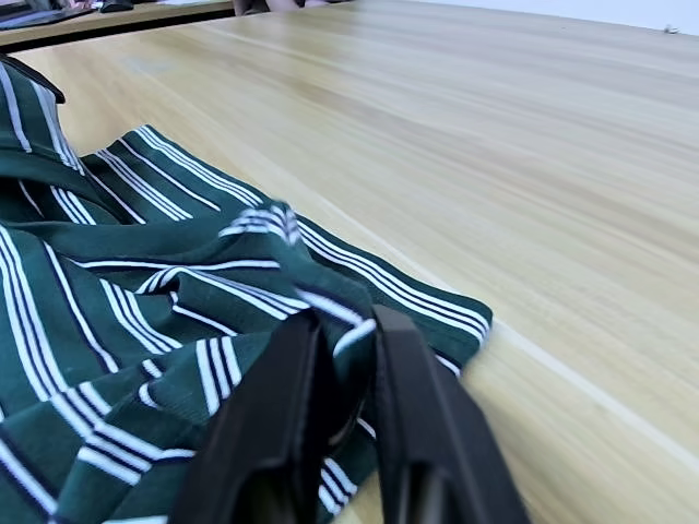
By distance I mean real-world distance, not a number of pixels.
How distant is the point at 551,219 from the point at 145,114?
0.378 meters

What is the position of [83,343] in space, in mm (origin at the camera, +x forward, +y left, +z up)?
(125, 100, -22)

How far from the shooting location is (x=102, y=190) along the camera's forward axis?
0.221 m

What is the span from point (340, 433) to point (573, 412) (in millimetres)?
80

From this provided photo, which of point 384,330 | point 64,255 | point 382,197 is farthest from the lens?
point 382,197

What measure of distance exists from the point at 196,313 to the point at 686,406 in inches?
7.16

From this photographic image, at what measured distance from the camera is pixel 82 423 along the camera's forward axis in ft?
0.335

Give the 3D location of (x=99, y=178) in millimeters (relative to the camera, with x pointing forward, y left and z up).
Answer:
(232, 175, 74)

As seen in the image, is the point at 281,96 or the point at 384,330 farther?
the point at 281,96

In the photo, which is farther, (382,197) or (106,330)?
(382,197)

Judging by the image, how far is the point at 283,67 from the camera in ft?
1.438

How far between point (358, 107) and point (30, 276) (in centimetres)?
28.9

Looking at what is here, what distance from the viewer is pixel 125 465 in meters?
0.095

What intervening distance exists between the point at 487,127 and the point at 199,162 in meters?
0.235

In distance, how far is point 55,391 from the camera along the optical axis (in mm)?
111

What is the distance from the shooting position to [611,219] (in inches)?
7.25

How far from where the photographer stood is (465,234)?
0.182m

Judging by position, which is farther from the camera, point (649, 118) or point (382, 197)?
point (649, 118)

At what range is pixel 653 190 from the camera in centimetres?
20.2

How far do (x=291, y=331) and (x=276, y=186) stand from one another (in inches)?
6.78

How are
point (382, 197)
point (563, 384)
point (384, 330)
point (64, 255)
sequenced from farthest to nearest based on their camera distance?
1. point (382, 197)
2. point (64, 255)
3. point (563, 384)
4. point (384, 330)

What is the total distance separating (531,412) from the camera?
4.47 inches

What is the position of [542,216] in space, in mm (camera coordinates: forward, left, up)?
(189, -109, 38)
